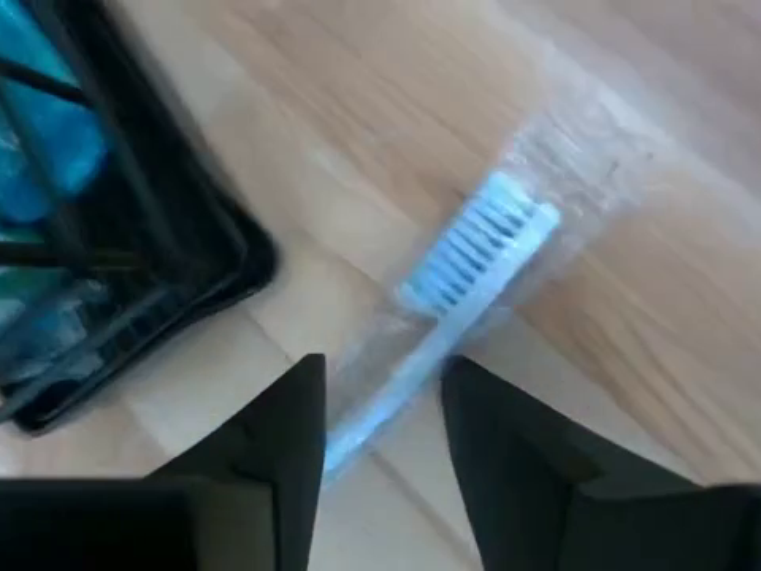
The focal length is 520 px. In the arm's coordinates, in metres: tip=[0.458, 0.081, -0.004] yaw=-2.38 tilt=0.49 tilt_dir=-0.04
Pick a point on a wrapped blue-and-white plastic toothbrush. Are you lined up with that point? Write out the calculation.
Wrapped blue-and-white plastic toothbrush: pixel (463, 286)
Where the gripper would land: (391, 371)
Gap right in the picture ~ 0.016 m
Gap up in the picture ~ 0.019 m
Picture right, in the arm's axes = (cos(yaw), sin(yaw)) = (cos(-2.38), sin(-2.38)) = (-0.724, -0.690)
Picture up, in the arm's axes = (-sin(yaw), cos(yaw)) = (0.690, -0.724)
Move = gap right * picture right + gap up * picture up = 0.016 * (-0.724, -0.690) + 0.019 * (0.690, -0.724) = (0.002, -0.025) m
Goal = tip + move = (0.458, 0.081) + (0.002, -0.025) = (0.460, 0.056) m
Length of the move = sqrt(0.002**2 + (-0.025)**2) = 0.025 m
Lined up (within 0.02 m)? 0.025 >= 0.02, so no
